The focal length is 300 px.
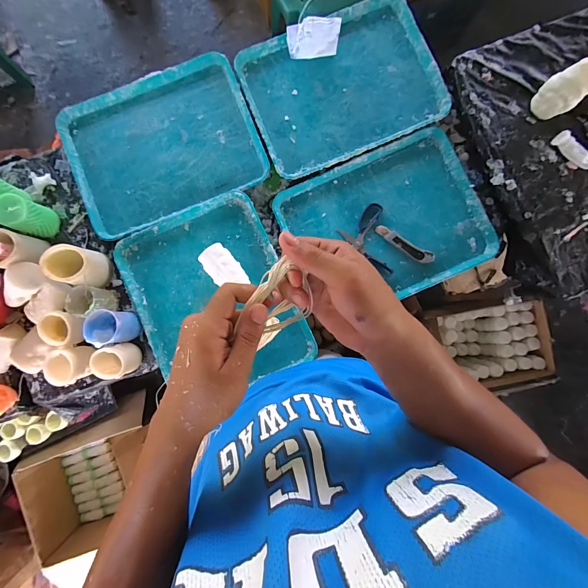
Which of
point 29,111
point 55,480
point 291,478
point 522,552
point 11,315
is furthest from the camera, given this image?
point 29,111

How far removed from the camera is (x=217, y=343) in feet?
0.801

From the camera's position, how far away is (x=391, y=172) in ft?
2.366

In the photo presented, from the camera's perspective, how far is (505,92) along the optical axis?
0.689m

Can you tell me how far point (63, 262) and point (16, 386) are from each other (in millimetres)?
316

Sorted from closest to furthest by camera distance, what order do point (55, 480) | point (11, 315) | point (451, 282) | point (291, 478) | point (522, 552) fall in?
point (522, 552)
point (291, 478)
point (11, 315)
point (451, 282)
point (55, 480)

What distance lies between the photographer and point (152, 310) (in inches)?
26.94

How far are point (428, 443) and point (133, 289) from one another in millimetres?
653

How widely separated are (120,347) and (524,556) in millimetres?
688

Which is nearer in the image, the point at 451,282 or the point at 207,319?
the point at 207,319

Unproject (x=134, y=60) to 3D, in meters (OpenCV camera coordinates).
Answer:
(-0.791, -1.159, 1.445)

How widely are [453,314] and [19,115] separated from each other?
219.8 centimetres

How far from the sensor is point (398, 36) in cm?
73.3

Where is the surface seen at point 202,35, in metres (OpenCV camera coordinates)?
(-0.451, -1.265, 1.439)

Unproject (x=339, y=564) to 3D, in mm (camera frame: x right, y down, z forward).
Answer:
(33, 197, 223)

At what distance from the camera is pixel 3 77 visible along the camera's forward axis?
1402 millimetres

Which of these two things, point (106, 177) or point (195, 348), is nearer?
point (195, 348)

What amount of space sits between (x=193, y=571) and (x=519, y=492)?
0.259 meters

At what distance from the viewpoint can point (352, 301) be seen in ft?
0.793

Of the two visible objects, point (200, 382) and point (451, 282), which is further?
point (451, 282)

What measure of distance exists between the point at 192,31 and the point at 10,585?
2328mm

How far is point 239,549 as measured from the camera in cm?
24.2

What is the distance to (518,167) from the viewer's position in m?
0.673
